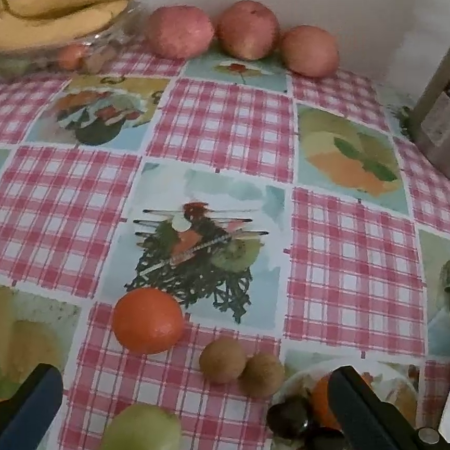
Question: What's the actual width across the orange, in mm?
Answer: Approximately 38 millimetres.

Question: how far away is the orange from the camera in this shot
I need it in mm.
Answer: Roughly 161 millimetres from the viewpoint.

